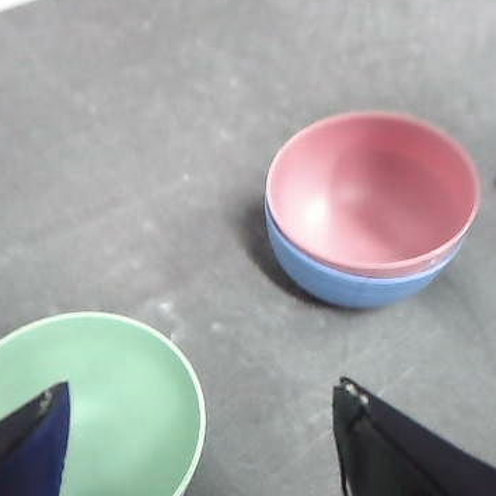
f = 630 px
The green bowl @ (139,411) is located 11.9 inches from the end effector's fingertips.
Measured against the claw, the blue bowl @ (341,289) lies right.
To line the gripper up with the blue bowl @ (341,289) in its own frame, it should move 3.9 inches right and 4.0 inches down.
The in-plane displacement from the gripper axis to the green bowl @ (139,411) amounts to 1.7 inches left and 6.4 inches down.
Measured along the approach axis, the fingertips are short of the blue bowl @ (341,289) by 12.3 inches.
